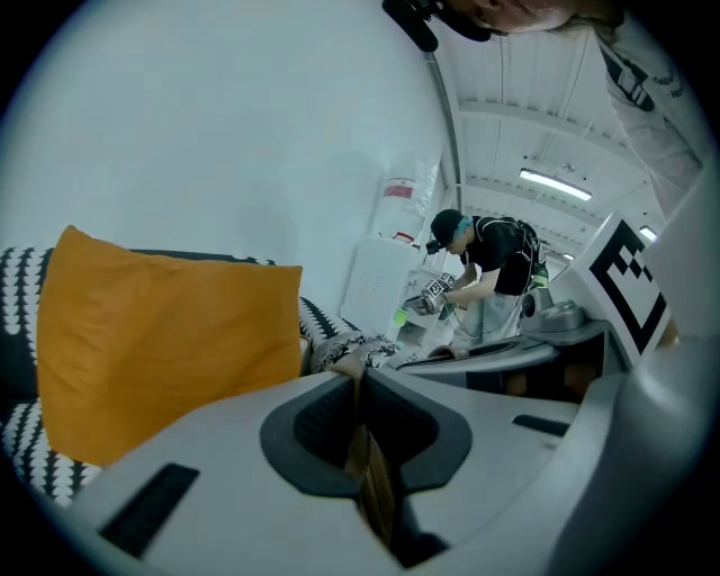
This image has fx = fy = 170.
**Question:** Looking at this photo, what's the depth of the spot at pixel 228,174? I need it in millimetres.
**Answer:** ~348 mm

**Question:** Which is nearer to us in this shot, the spot at pixel 237,318 or the spot at pixel 276,330?
**Answer:** the spot at pixel 237,318

**Question:** How much distance separates the camera from the spot at pixel 253,171? I need it in millimetres.
**Answer:** ~400 mm

